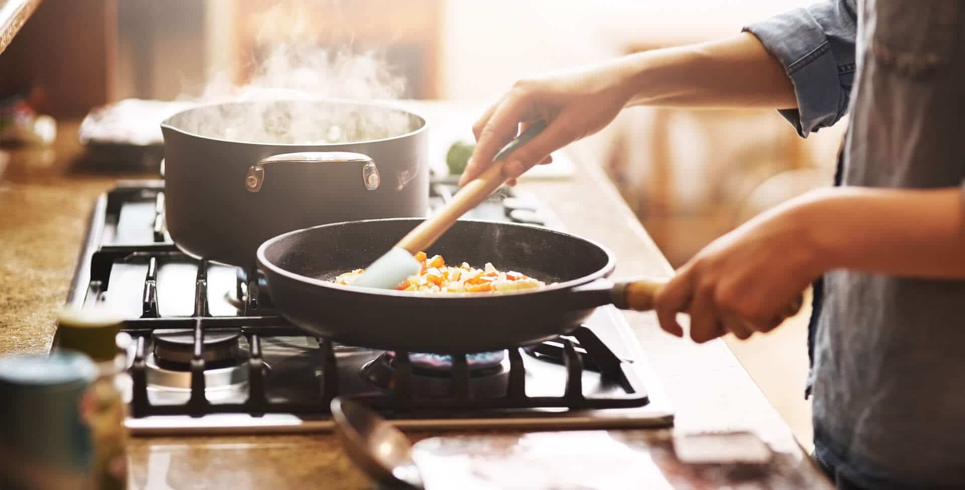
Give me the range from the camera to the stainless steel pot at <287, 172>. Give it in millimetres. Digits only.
1343
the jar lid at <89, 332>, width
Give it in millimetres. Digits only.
39
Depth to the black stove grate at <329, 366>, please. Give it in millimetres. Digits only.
1183
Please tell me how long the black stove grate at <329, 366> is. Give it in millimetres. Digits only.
470
